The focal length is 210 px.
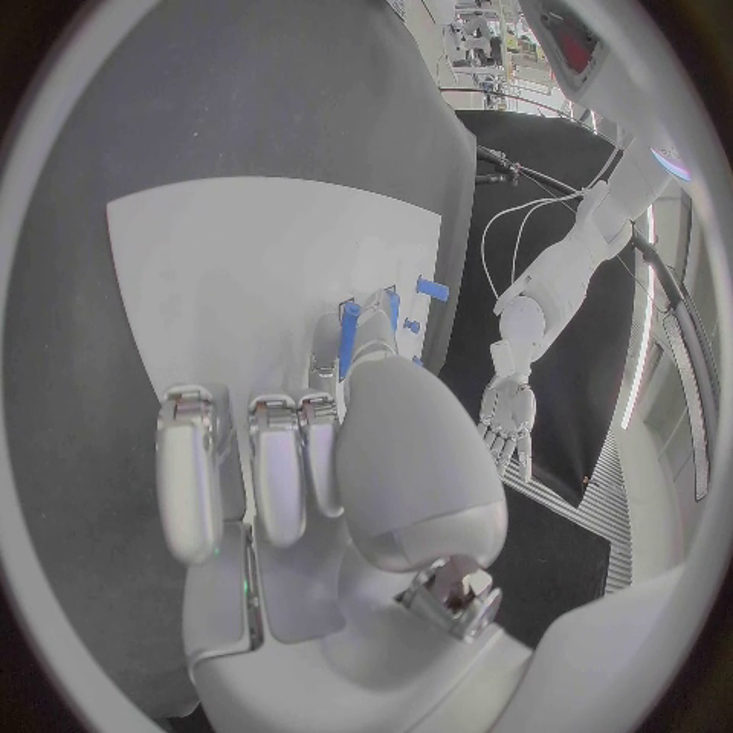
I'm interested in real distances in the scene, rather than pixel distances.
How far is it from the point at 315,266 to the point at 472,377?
3.119 feet

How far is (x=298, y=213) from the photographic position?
105 mm

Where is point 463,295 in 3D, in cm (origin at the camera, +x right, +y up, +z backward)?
(43.3, 23.6, -78.1)

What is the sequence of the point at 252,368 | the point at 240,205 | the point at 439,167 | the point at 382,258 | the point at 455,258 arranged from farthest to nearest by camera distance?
the point at 455,258 → the point at 439,167 → the point at 382,258 → the point at 252,368 → the point at 240,205

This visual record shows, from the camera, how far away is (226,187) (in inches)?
2.75

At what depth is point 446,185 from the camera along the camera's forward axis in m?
0.30

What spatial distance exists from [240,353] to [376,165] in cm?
16.3

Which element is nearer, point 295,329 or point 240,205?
point 240,205

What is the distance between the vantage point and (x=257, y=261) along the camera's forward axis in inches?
3.72

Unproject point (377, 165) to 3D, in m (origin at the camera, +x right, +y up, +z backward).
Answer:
(0.016, 0.141, -0.148)

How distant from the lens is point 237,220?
7.9 cm

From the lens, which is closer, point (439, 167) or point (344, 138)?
point (344, 138)

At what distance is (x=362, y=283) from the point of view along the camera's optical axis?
173 millimetres

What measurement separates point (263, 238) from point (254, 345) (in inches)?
1.85

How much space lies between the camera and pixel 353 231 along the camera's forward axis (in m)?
0.15

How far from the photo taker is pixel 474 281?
0.74 metres

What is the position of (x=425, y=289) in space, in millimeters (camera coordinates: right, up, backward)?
(86, 81, -256)

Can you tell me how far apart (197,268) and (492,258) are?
2.931ft

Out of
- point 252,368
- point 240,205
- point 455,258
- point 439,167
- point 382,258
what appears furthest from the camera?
point 455,258

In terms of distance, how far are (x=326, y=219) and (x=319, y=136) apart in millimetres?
46

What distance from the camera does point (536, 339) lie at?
0.26 m

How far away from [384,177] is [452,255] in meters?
0.37

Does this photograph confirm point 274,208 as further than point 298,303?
No
